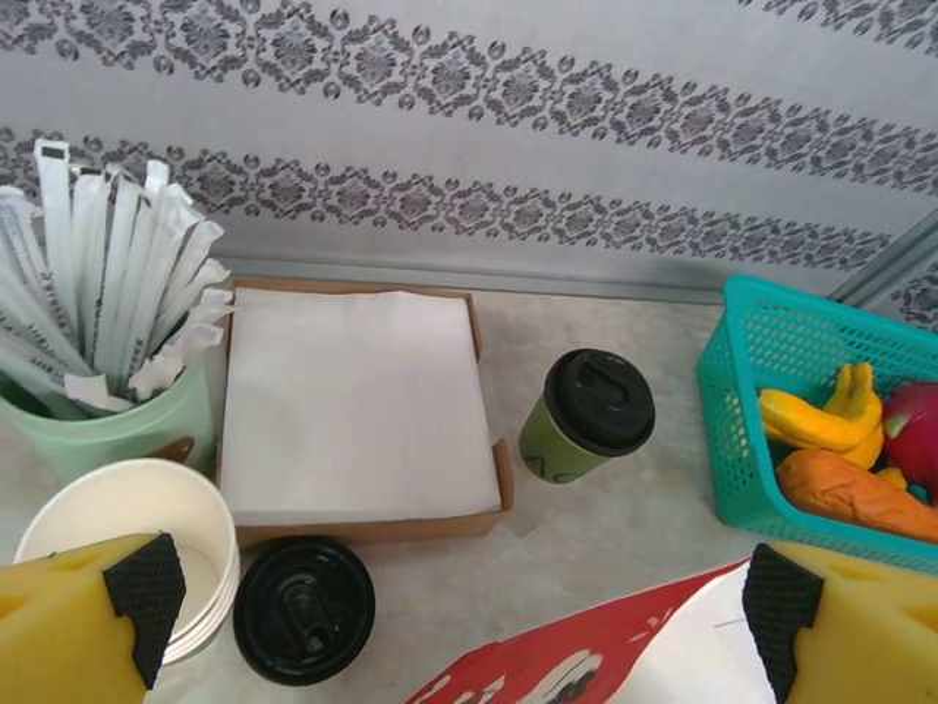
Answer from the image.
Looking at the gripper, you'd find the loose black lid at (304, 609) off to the left in this shot.
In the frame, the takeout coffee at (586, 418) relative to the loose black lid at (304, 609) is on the right.
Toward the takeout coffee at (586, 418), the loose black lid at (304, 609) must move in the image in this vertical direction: up.
